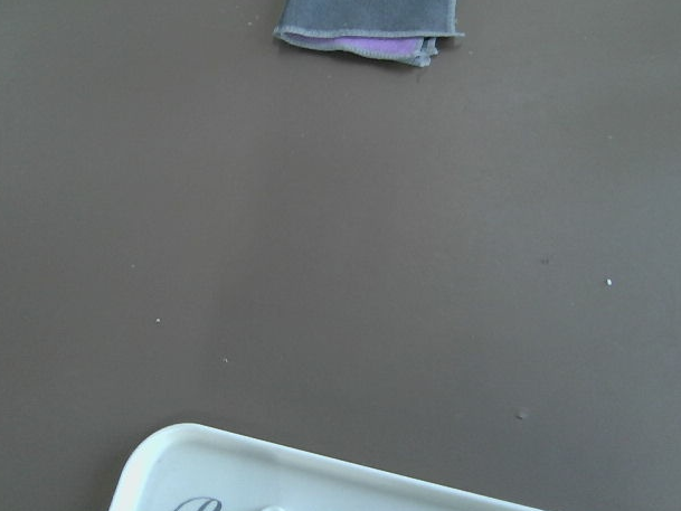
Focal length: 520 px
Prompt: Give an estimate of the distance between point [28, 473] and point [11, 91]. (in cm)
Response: They're about 30.2 cm apart.

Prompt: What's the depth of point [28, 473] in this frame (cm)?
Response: I'd say 31.5 cm.

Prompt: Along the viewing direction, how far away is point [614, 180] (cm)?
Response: 35.2 cm from the camera.

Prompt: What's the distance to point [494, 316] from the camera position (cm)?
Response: Its depth is about 32.4 cm.

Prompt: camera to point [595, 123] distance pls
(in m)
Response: About 0.372 m.

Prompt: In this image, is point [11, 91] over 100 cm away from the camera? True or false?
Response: False.

